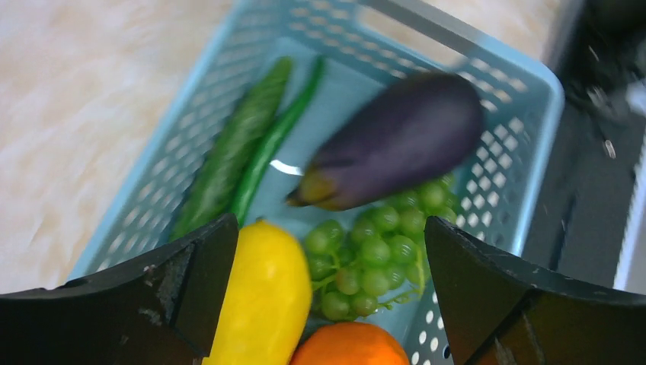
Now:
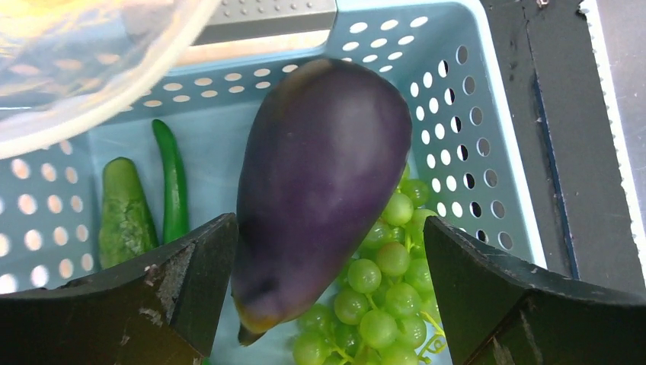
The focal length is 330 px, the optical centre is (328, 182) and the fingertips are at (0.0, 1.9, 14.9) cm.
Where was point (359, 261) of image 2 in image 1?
[389, 208]
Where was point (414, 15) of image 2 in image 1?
[516, 76]
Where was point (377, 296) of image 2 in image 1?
[385, 236]
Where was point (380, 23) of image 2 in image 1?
[493, 69]
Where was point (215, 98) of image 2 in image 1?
[364, 64]
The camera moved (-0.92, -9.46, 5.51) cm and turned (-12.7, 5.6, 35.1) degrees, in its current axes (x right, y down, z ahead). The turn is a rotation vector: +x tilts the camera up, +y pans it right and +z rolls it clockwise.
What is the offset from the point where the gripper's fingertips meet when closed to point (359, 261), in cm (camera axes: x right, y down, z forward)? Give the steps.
In image 1: (389, 208)
Lens distortion: small
With the camera's turn undone = (389, 208) rotated by (12.7, -5.6, -35.1) degrees = (341, 108)
Parallax in y = 108 − 261 = -153 px
Pixels from centre = 108 − 182 = -74 px
Depth = (focal length × move down − pixels from centre × move ahead) / parallax = (330 × (-9.46) − (-74) × 5.51) / (-153) = (-3121.8 − (-407.74)) / (-153) = -2714.06 / (-153) = 17.7 cm
Right of the camera = (x − centre x) × depth / focal length = (359 − 328) × 17.7 / 330 = 1.7 cm
Down from the camera = (y − centre y) × depth / focal length = (261 − 182) × 17.7 / 330 = 4.2 cm
Offset = (right, down, depth) − fingertips = (1.7, 4.2, 17.7) − (0.0, 1.9, 14.9) = (1.7, 2.3, 2.8) cm
If I closed now, would that point be between the fingertips? no
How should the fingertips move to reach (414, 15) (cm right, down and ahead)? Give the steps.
In image 1: (516, 76)
Lens distortion: small
With the camera's turn undone = (516, 76) rotated by (12.7, -5.6, -35.1) degrees = (374, -94)
Parallax in y = -94 − 15 = -109 px
Pixels from centre = -94 − 182 = -276 px
Depth = (focal length × move down − pixels from centre × move ahead) / parallax = (330 × (-9.46) − (-276) × 5.51) / (-109) = (-3121.8 − (-1520.76)) / (-109) = -1601.04 / (-109) = 14.7 cm
Right of the camera = (x − centre x) × depth / focal length = (414 − 328) × 14.7 / 330 = 3.8 cm
Down from the camera = (y − centre y) × depth / focal length = (15 − 182) × 14.7 / 330 = -7.4 cm
Offset = (right, down, depth) − fingertips = (3.8, -7.4, 14.7) − (0.0, 1.9, 14.9) = (3.8, -9.3, -0.2) cm
If I closed now, would that point be between the fingertips? no
